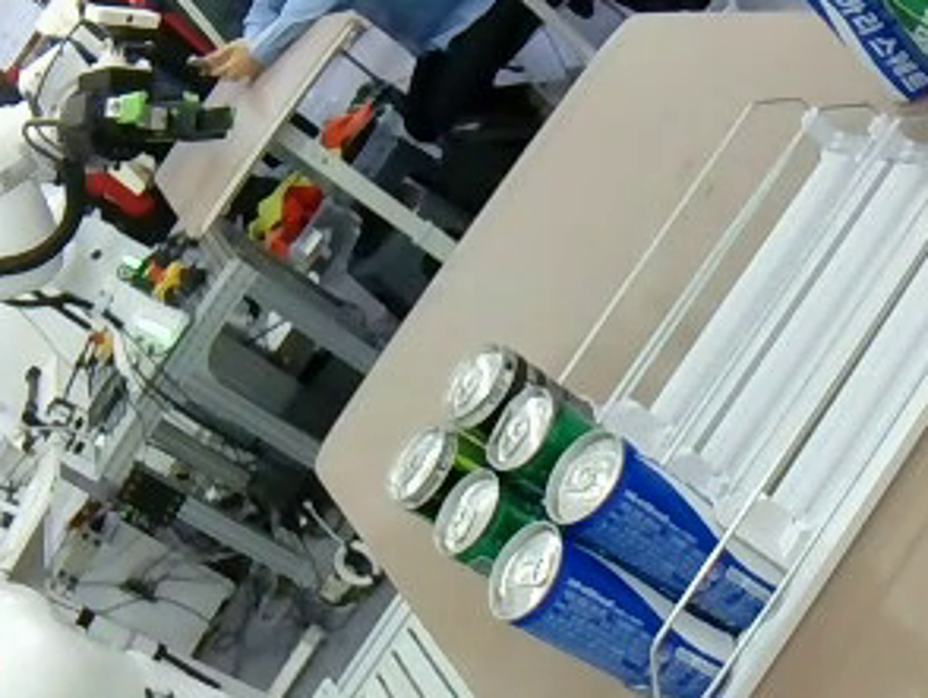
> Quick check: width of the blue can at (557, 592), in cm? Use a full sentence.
The real-world width of the blue can at (557, 592) is close to 4.9 cm.
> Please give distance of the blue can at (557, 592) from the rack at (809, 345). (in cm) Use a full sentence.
The Euclidean distance from the blue can at (557, 592) to the rack at (809, 345) measures 25.5 cm.
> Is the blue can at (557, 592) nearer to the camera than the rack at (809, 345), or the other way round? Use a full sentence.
Of the rack at (809, 345) and the blue can at (557, 592), the camera is closer to the blue can.
